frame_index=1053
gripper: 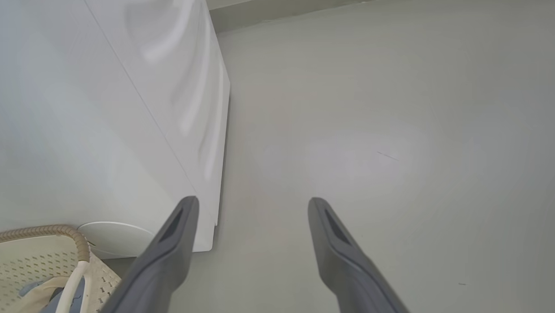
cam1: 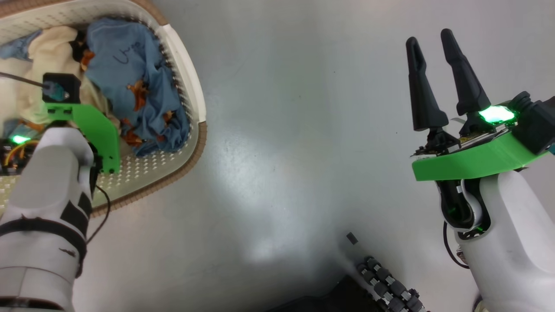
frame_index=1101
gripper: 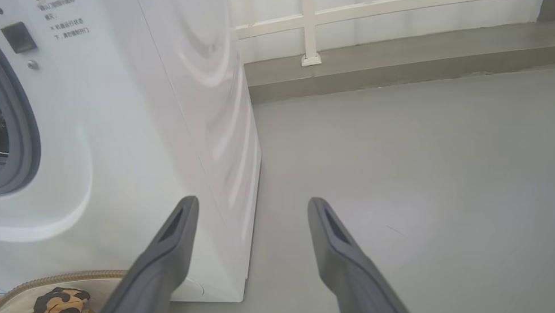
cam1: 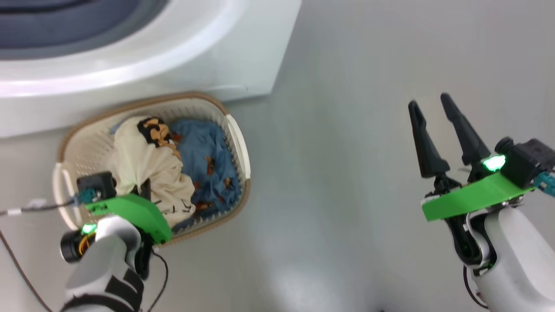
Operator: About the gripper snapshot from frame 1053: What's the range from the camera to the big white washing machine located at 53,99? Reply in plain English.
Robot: Depth: 180 millimetres.
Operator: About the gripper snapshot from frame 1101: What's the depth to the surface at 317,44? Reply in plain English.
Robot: Roughly 1189 millimetres from the viewpoint.
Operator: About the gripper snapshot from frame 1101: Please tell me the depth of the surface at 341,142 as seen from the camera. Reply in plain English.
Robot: It's 819 millimetres away.
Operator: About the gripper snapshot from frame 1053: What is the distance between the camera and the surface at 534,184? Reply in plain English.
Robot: Maybe 433 millimetres.
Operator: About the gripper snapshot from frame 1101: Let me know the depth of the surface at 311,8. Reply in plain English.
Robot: About 1041 millimetres.
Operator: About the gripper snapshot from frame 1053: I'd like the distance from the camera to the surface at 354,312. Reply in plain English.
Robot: 69 millimetres.
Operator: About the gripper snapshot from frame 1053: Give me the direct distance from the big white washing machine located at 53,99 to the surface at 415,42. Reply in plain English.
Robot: ~766 millimetres
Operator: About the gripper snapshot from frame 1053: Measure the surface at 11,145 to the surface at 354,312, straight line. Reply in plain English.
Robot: roughly 284 millimetres
